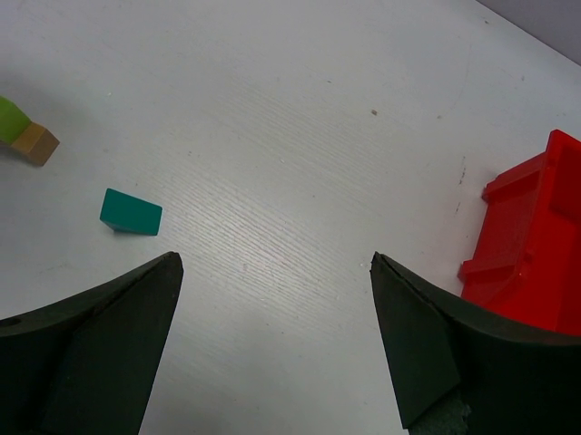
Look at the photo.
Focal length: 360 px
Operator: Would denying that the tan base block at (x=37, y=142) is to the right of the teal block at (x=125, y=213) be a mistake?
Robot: no
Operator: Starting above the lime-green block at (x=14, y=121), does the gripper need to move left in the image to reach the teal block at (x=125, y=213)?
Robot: no
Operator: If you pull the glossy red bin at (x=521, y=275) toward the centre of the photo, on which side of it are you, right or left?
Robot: left
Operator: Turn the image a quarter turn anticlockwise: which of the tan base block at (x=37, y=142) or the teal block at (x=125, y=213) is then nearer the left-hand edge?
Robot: the tan base block
